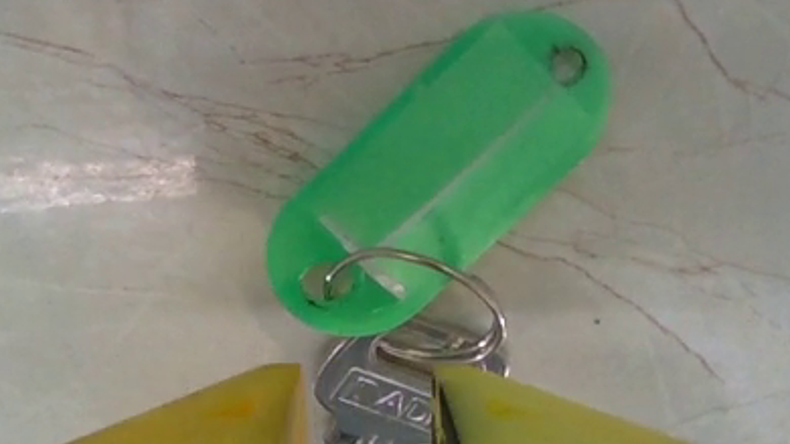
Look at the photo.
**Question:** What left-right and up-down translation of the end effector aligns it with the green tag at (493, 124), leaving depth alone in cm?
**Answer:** right 1.4 and up 3.0

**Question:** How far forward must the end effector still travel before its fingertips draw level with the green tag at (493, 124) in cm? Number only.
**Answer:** 1.4

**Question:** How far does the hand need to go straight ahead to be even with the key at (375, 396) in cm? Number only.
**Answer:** 1.2

